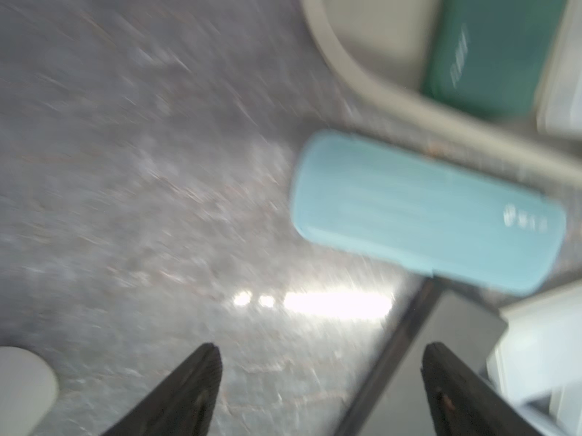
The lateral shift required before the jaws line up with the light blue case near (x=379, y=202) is 5 cm right.
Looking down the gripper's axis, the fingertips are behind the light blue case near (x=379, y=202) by 11 cm.
